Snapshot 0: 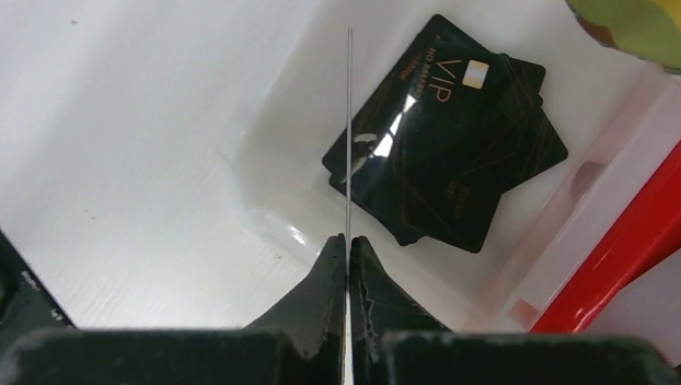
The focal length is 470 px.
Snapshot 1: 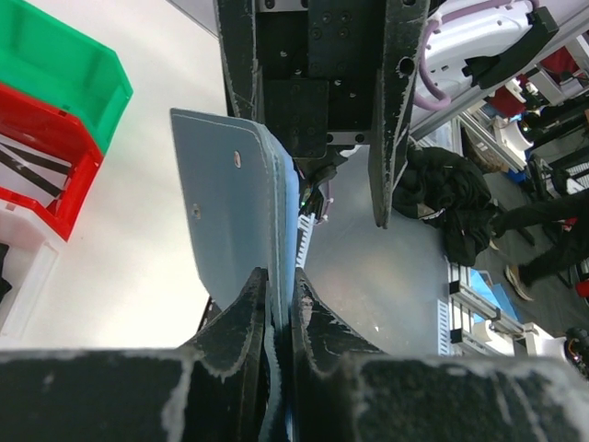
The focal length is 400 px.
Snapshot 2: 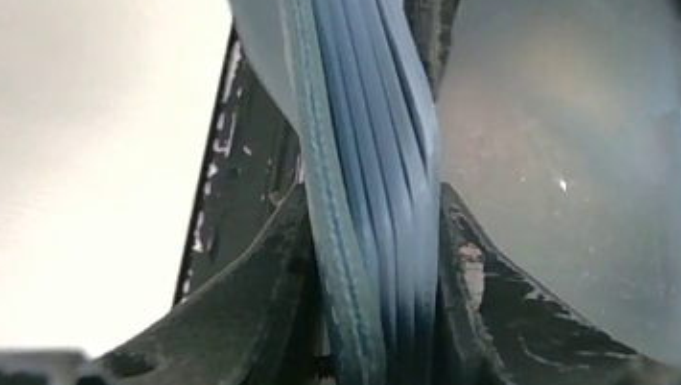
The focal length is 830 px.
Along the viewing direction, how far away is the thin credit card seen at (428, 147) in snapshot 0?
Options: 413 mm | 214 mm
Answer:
214 mm
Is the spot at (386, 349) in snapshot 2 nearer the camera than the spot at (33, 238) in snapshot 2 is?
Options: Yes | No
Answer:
Yes
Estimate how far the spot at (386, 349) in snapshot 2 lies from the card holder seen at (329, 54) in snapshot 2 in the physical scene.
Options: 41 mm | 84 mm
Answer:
41 mm
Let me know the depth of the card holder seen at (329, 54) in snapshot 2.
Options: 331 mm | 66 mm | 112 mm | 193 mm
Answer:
112 mm
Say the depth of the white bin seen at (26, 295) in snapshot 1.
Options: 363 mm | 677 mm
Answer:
363 mm
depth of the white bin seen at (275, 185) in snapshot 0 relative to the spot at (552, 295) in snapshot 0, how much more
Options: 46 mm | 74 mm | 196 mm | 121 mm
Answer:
121 mm
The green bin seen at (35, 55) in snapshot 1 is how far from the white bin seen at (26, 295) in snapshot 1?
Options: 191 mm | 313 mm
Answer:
313 mm
